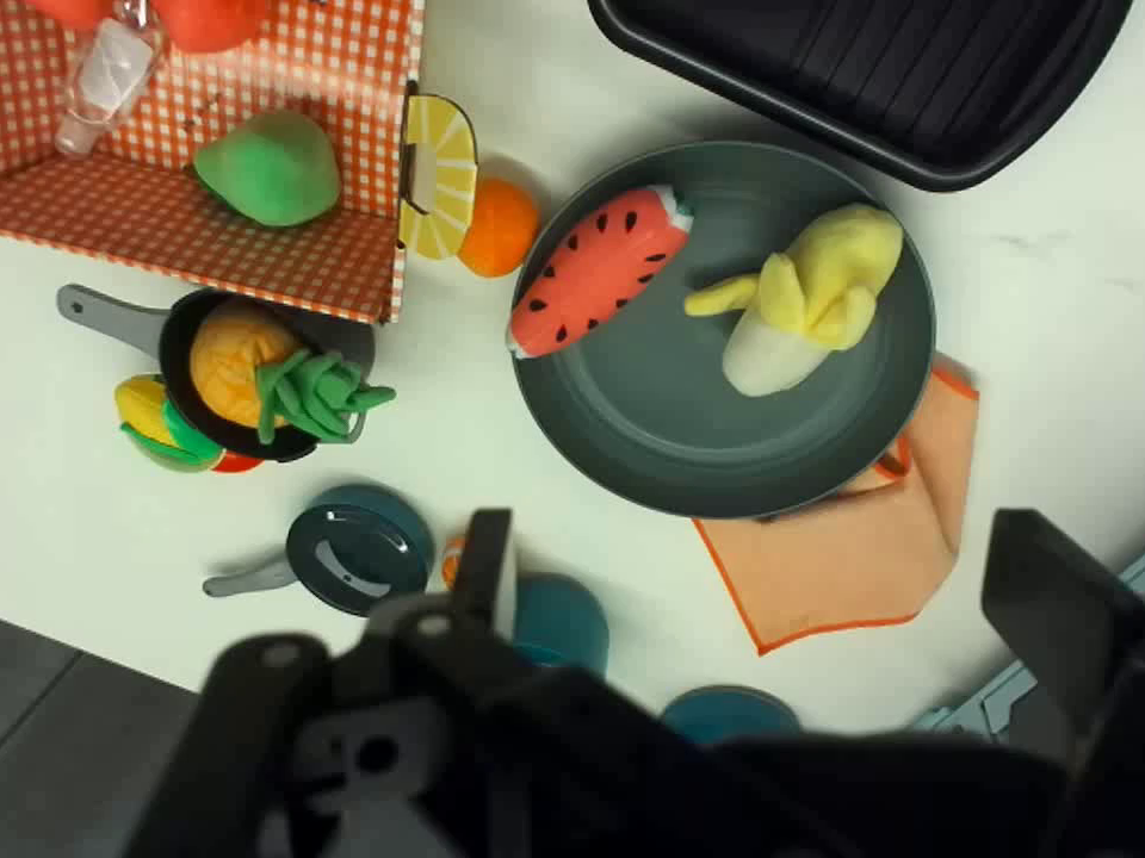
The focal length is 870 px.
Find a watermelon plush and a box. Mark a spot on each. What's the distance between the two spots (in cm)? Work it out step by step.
Watermelon plush: at (599, 272), depth ≈ 49.8 cm
Box: at (152, 240), depth ≈ 49.8 cm
Gap in the image plane ≈ 25.5 cm
Depth gap = 49.8 - 49.8 = 0.0 cm
Total distance = sqrt(gap in the image plane^2 + depth gap^2) = sqrt(25.5^2 + 0.0^2) = 25.5 cm
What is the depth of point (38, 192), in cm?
50.9
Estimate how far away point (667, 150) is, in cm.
47.5
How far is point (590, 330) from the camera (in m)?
0.53
